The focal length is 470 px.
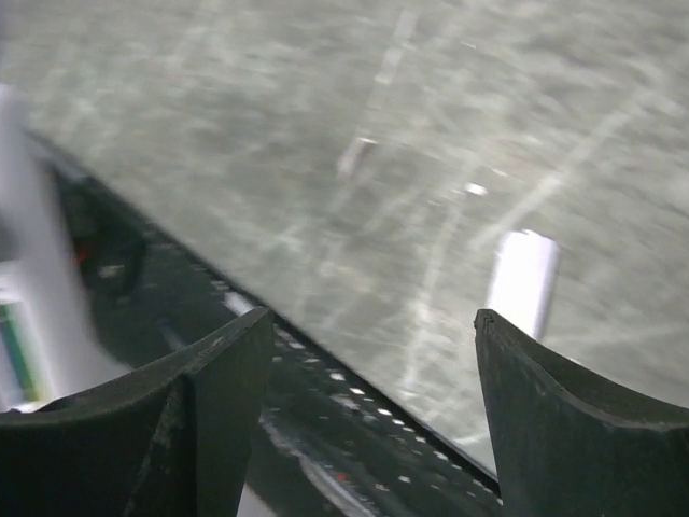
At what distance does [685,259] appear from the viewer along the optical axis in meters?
0.199

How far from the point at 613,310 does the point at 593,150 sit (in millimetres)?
80

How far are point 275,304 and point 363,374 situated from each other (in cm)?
8.3

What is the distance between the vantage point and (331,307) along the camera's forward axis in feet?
1.015

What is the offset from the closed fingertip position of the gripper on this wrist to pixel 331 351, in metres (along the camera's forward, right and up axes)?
(0.160, -0.017, -0.043)

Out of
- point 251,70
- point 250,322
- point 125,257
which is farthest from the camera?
point 125,257

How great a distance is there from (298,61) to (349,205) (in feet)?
0.356

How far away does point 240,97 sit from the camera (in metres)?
0.353

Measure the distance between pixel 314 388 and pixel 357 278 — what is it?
0.081 metres

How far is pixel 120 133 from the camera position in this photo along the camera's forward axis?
43.6 centimetres

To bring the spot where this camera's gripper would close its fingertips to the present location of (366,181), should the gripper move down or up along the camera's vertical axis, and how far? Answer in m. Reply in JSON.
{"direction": "up", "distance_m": 0.066}

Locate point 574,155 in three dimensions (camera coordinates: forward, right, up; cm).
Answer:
(22.6, 11.6, 5.2)

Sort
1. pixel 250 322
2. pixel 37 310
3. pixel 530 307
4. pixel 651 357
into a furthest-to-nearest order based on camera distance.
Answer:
pixel 530 307
pixel 651 357
pixel 37 310
pixel 250 322

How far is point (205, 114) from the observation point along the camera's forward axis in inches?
14.74

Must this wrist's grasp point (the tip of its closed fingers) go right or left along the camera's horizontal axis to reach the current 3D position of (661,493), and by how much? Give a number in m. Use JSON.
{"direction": "right", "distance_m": 0.026}

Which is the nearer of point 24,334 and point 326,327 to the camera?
point 24,334

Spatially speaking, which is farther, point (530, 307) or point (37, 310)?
point (530, 307)

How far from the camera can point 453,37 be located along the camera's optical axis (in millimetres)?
261

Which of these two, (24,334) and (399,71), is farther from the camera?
(399,71)

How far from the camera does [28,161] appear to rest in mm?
173

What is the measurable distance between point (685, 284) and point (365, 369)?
0.596 ft

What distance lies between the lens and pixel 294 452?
321mm

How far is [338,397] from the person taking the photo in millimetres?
305

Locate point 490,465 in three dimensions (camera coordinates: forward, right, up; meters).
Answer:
(0.251, 0.081, -0.115)

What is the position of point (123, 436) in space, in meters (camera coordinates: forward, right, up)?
(0.070, -0.032, -0.026)

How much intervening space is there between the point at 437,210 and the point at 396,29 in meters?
0.114

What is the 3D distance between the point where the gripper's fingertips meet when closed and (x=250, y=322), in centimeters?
4.0
